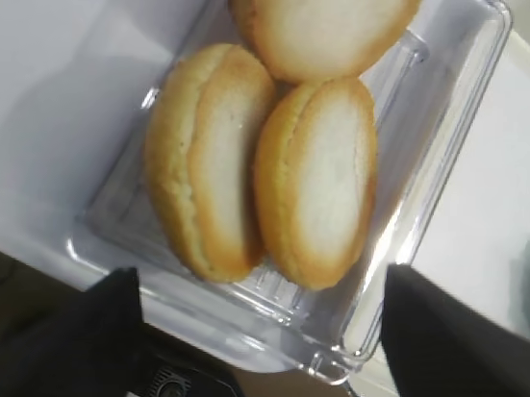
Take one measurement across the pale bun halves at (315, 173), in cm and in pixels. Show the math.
Actual span ~ 8.4 cm
Edges: (315, 85), (315, 289)
Span in pixels = 289 - 85 = 204 px
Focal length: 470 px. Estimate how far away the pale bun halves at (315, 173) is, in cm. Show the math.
Depth = focal length * actual span / span in pixels = 470 * 8.4 / 204 = 19.4 cm
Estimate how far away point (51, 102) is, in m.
0.210
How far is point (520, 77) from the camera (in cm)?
30.8
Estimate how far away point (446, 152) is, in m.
0.267
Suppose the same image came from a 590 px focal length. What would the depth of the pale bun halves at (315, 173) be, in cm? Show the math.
Depth = focal length * actual span / span in pixels = 590 * 8.4 / 204 = 24.3 cm
